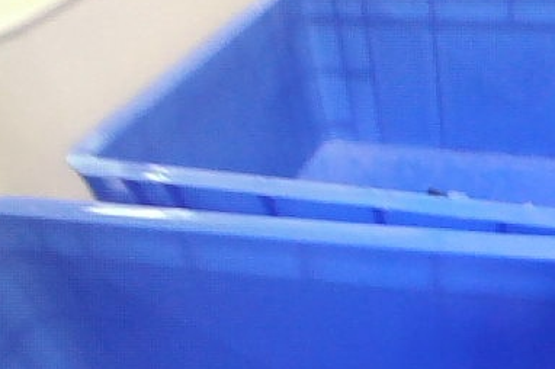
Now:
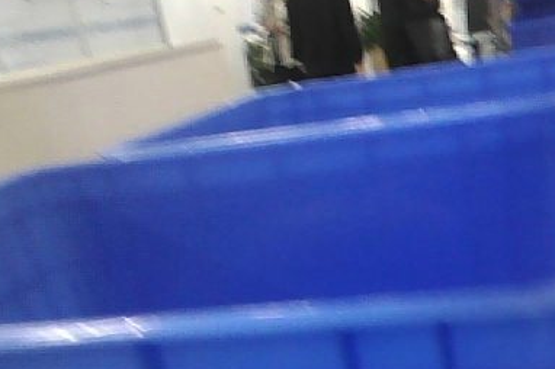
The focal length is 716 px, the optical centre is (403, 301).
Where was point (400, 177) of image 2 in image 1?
[470, 306]
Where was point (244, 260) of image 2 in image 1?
[260, 343]
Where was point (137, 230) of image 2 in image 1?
[124, 292]
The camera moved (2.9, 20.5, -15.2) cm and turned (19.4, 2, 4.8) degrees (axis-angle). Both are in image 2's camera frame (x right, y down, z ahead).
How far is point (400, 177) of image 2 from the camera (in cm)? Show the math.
Match in image 1: (470, 306)
Lens distortion: small
Without the rotation = (470, 306) rotated by (-19.4, -2, -4.8) degrees = (459, 553)
Parallax in y = 553 − 177 = 376 px
Pixels from centre = 553 − 301 = 252 px
Depth = (focal length × move down − pixels from centre × move ahead) ÷ parallax = (716 × 20.5 − 252 × (-15.2)) ÷ 376 = (14678 − (-3830.4)) ÷ 376 = 18508.4 ÷ 376 = 49.2 cm
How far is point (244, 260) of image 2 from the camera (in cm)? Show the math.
Match in image 1: (260, 343)
Lens distortion: small
Without the rotation = (260, 343) rotated by (-19.4, -2, -4.8) degrees = (235, 617)
Parallax in y = 617 − 260 = 357 px
Pixels from centre = 617 − 301 = 316 px
Depth = (focal length × move down − pixels from centre × move ahead) ÷ parallax = (716 × 20.5 − 316 × (-15.2)) ÷ 357 = (14678 − (-4803.2)) ÷ 357 = 19481.2 ÷ 357 = 54.6 cm
